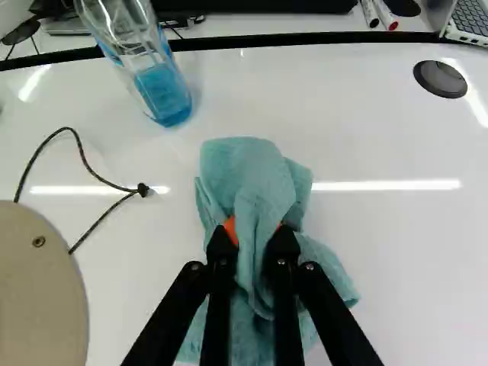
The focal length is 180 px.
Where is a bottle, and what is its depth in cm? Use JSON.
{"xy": [127, 33], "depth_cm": 16.4}
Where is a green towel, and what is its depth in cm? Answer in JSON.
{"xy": [261, 186], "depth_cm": 13.7}
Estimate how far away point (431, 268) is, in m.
0.19
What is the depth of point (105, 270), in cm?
19.7
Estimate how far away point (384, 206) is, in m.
0.22
